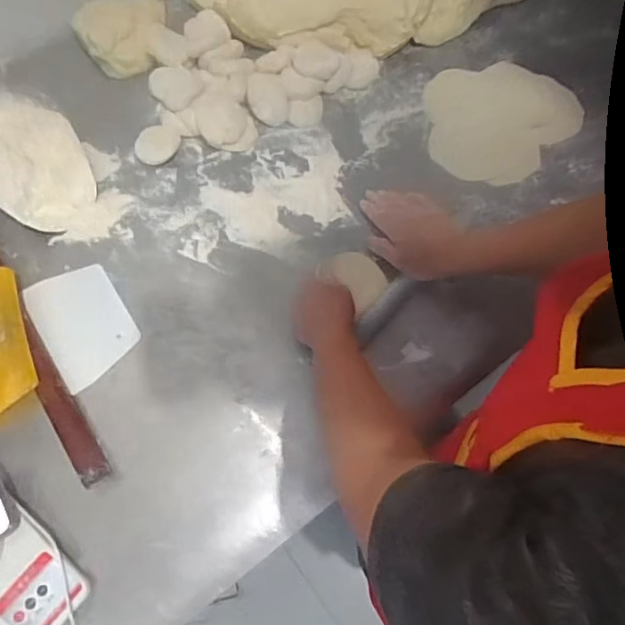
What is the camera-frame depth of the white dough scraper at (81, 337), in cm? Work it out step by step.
Opposite edges: (41, 280), (95, 382)
Physical span parallel to the image plane: about 14.1 cm
Span in the image = sqrt((95 - 41)^2 + (382 - 280)^2) = 115 px
Focal length: about 520 px
Depth = focal length * physical span / span in the image = 520 * 14.1 / 115 = 63.8 cm
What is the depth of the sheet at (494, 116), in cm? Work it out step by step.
Opposite edges: (425, 113), (584, 113)
Physical span parallel to the image plane: about 23.3 cm
Span in the image = 584 - 425 = 159 px
Depth = focal length * physical span / span in the image = 520 * 23.3 / 159 = 76.2 cm
